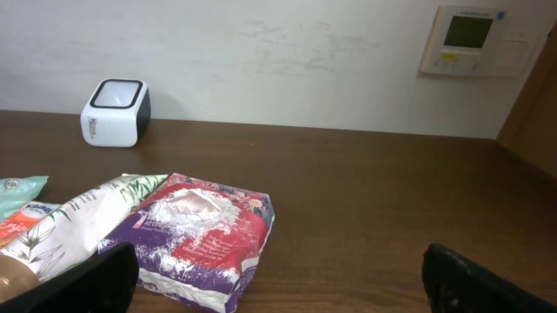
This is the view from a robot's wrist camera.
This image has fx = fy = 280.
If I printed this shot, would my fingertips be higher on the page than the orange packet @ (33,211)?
No.

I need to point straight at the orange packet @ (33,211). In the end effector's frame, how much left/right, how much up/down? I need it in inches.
The in-plane displacement from the gripper axis to the orange packet @ (33,211) amounts to 10.5 in left and 4.4 in down.

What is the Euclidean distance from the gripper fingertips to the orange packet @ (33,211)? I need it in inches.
13.4 in.

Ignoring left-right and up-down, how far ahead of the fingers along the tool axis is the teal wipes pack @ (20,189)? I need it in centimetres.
The teal wipes pack @ (20,189) is 20.7 cm ahead.

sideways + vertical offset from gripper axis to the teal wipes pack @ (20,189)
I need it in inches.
The sideways and vertical offset from the gripper's axis to the teal wipes pack @ (20,189) is 11.8 in left and 4.0 in down.

